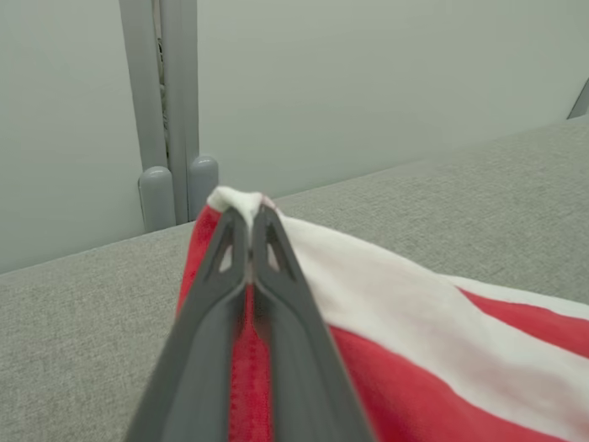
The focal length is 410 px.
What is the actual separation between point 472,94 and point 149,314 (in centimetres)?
71.2

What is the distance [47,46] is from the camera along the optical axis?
0.334 metres

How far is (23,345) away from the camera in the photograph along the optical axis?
15.5 centimetres

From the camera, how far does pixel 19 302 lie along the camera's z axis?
6.87 inches

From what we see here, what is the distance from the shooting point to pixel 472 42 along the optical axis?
65.6cm

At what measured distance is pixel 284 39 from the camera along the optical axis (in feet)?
1.540

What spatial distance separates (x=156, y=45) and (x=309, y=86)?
209 mm

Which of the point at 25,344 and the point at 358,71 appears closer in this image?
the point at 25,344

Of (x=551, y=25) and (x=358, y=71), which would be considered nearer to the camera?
(x=358, y=71)

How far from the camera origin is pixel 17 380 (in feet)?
0.468

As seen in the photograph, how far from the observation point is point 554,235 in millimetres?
258

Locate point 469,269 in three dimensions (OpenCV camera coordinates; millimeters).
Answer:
(87, 24, 223)

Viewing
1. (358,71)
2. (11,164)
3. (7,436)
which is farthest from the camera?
(358,71)

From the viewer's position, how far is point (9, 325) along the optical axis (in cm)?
16.3

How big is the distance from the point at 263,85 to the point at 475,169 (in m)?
0.270

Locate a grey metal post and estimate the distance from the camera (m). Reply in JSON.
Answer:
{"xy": [169, 76], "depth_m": 0.419}

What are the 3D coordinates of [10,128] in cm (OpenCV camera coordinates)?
(-27.0, -8.8, 35.4)

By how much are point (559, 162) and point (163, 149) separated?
38.1 cm
